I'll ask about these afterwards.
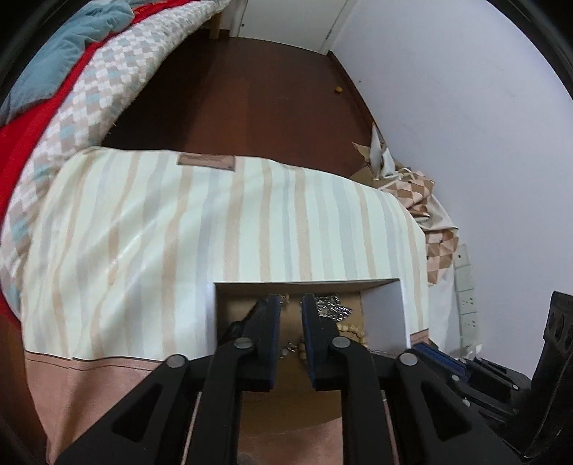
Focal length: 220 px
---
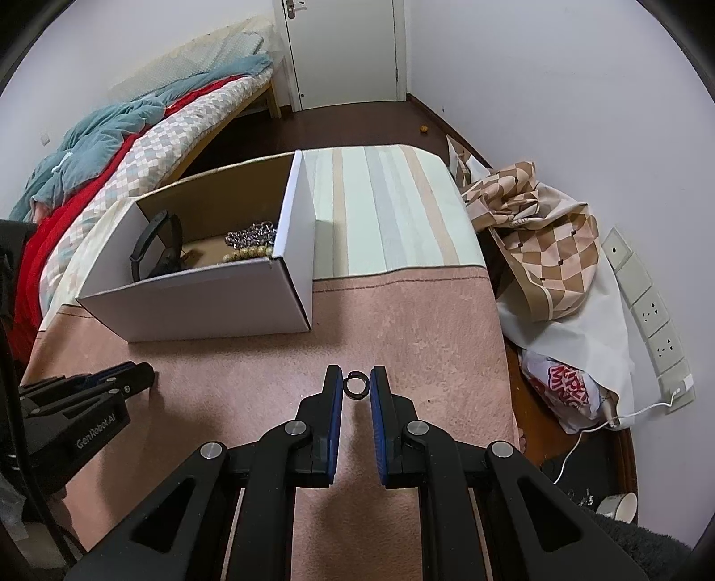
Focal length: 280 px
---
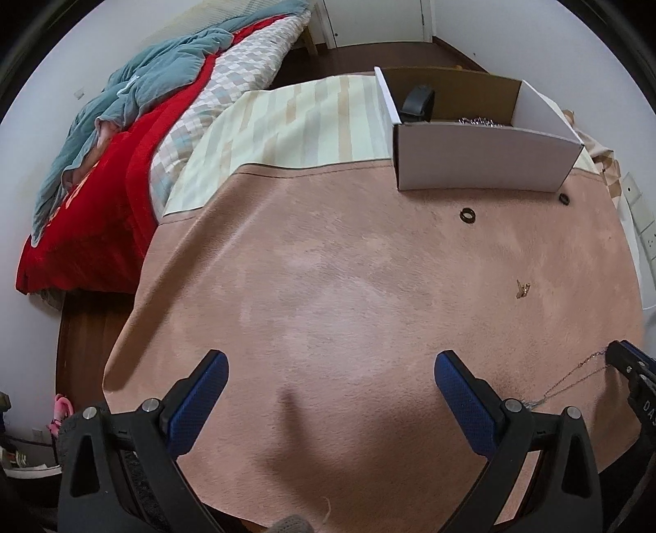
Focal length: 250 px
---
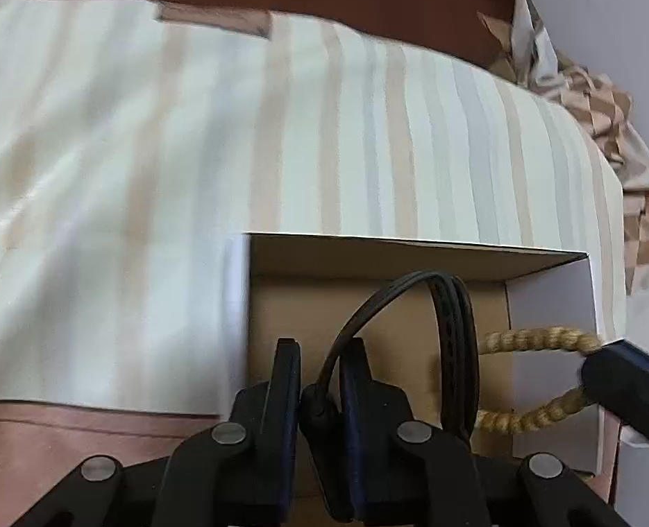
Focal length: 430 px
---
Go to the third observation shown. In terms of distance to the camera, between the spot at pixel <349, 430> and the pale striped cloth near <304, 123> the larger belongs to the pale striped cloth near <304, 123>.
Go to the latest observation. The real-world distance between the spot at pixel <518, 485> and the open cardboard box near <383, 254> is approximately 4.7 inches.
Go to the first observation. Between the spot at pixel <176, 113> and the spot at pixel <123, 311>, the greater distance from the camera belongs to the spot at pixel <176, 113>.
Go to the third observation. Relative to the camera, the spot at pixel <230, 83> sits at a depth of 15.7 inches.
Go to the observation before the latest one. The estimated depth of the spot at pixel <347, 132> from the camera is 9.6 inches.
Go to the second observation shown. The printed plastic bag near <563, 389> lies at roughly 15.1 inches from the camera.
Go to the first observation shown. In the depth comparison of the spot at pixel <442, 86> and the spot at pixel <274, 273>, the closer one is the spot at pixel <274, 273>.
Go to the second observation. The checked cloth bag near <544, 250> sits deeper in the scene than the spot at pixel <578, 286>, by 3.7 inches.
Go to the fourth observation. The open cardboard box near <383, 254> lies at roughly 6.9 inches from the camera.
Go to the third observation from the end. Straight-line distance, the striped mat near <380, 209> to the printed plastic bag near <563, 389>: 18.0 inches.
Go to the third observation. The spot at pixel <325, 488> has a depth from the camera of 4.9 inches.
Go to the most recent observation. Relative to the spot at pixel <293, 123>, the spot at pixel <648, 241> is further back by 14.0 inches.
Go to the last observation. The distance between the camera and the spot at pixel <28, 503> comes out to 5.8 inches.
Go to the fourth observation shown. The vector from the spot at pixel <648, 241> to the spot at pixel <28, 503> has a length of 33.4 inches.
